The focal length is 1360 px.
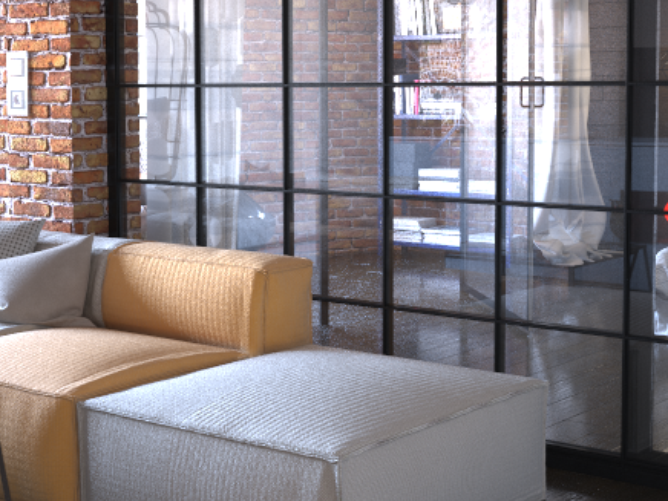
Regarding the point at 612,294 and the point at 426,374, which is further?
the point at 612,294

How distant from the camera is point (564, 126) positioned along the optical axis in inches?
165

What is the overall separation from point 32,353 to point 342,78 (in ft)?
4.71

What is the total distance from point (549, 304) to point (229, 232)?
1315 millimetres

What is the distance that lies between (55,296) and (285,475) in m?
1.56

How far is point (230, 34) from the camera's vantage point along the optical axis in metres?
4.93

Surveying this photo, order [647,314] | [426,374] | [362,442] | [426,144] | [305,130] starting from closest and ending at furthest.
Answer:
[362,442], [426,374], [647,314], [426,144], [305,130]

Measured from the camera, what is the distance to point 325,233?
15.6 ft

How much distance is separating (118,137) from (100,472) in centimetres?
201

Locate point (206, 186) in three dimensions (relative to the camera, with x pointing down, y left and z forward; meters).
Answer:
(-0.24, 0.48, 5.06)

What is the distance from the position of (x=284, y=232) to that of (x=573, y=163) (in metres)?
1.15

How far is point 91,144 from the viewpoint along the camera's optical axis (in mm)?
5281

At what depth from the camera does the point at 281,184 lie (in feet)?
15.9

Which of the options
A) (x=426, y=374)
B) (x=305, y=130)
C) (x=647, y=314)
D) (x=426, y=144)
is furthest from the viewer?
(x=305, y=130)

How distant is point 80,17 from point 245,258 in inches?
55.7

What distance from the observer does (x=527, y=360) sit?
14.2 ft

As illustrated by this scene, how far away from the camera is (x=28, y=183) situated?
5375 mm

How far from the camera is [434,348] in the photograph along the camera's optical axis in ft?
14.9

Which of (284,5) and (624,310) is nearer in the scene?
(624,310)

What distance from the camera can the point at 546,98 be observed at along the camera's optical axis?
4206mm

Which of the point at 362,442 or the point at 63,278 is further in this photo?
the point at 63,278

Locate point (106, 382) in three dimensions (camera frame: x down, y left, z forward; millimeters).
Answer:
(371, 640, 3808)

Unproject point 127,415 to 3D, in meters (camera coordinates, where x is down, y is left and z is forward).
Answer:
(0.43, 0.54, 3.55)
